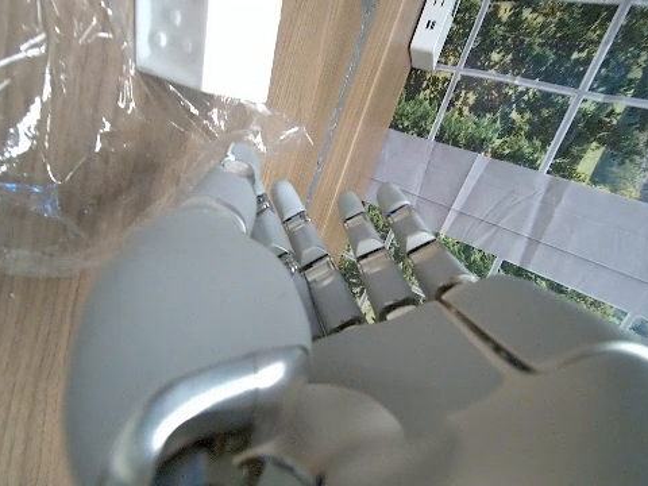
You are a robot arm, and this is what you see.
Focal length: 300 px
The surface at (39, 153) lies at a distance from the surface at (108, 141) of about 0.032 m.
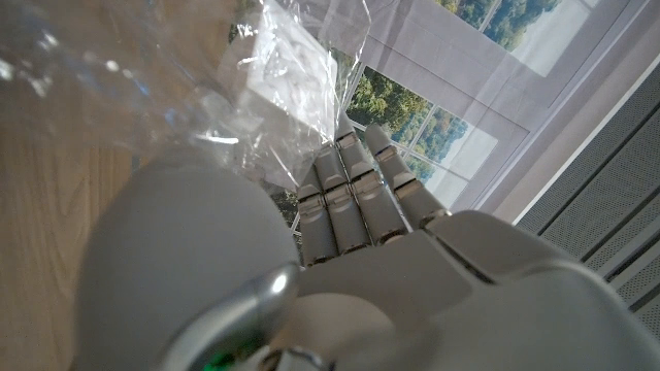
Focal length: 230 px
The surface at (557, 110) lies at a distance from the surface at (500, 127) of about 0.132 m.
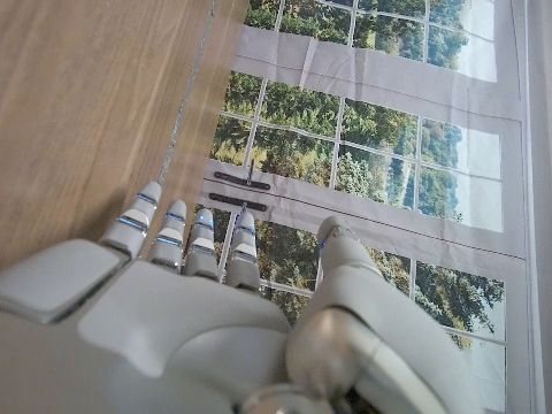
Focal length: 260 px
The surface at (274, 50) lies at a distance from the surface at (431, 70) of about 0.417 m.
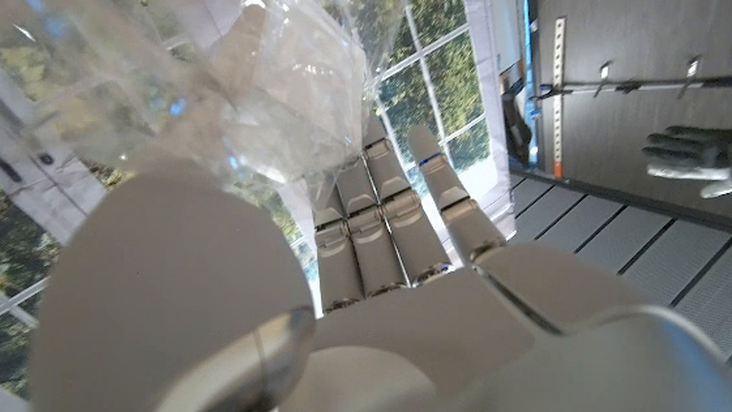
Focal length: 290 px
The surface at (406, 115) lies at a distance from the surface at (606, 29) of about 1.319 m.
